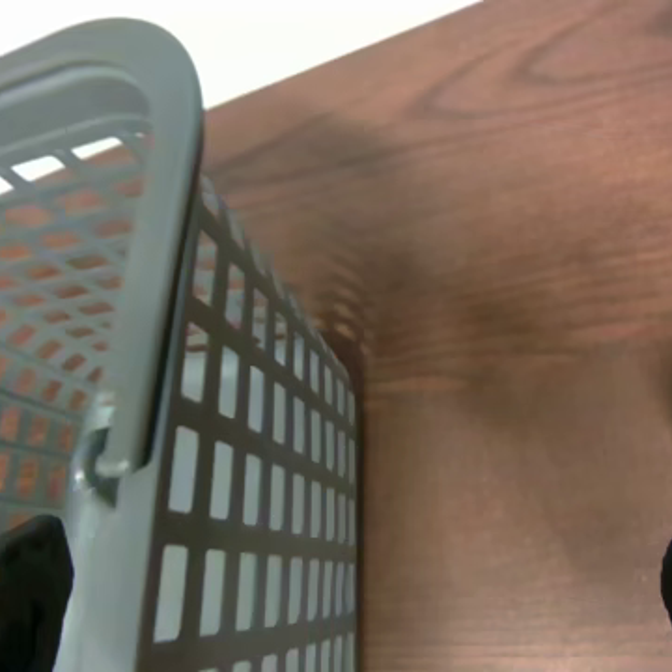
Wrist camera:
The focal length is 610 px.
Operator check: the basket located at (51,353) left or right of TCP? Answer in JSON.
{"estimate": "left"}
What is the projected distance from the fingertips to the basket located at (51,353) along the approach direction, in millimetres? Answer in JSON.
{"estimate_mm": 312}
